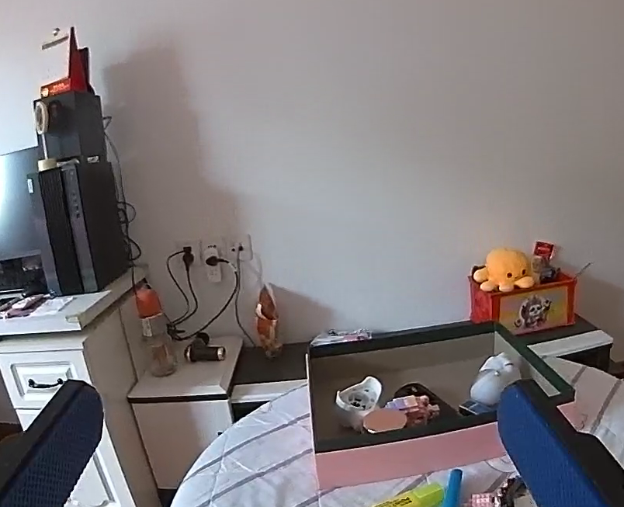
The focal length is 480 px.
From where this photo was taken, how far away is the surface at (213, 138)? Roughly is fine. Tell me briefly.
=> Estimated at 1.5 m.
What is the direct line distance between the surface at (213, 138) and the surface at (471, 105)? Roughly is fine. Tell me briefly.
=> About 0.9 m, straight-line.
If you measured straight from the surface at (355, 484) to the surface at (441, 304) with a ruler, what would you get? Roughly is fine. Tell me briefly.
=> About 1.2 m apart.
